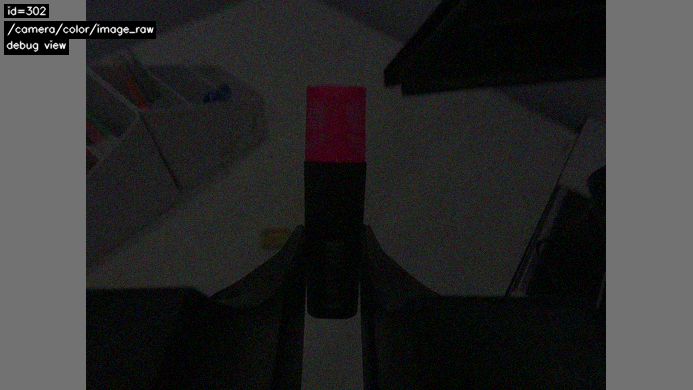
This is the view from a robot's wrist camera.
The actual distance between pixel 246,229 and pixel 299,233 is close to 266 mm.
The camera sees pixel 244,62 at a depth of 558 mm.
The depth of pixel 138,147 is 298 mm.
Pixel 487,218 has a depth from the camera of 429 mm.
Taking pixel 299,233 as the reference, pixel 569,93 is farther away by 426 mm.
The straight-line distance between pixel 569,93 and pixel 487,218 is 324 mm.
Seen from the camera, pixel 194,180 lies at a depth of 394 mm.
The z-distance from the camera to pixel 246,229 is 379 mm.
